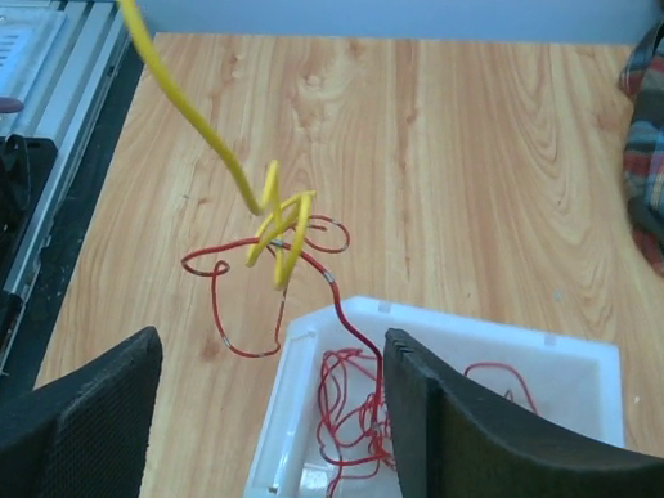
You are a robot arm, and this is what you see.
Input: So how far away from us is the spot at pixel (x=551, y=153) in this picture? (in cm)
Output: 48.0 centimeters.
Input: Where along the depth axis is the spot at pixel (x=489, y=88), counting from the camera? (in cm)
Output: 52.5 centimeters.
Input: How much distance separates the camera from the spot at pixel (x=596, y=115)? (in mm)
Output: 507 millimeters.
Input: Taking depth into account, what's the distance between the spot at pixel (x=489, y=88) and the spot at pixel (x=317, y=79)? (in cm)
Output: 16.0 centimeters.
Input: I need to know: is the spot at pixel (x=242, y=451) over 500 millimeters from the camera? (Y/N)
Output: N.
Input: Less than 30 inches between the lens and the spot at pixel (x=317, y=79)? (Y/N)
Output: Y.
